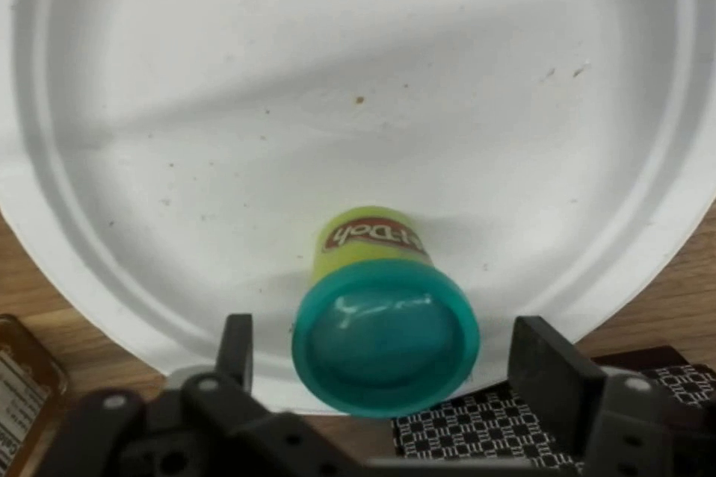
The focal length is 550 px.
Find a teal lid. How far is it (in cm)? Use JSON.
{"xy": [387, 328], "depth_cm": 14.8}
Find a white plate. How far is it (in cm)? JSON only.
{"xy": [187, 117], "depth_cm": 17.2}
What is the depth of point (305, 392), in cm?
20.6
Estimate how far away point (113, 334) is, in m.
0.195
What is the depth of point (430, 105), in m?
0.168
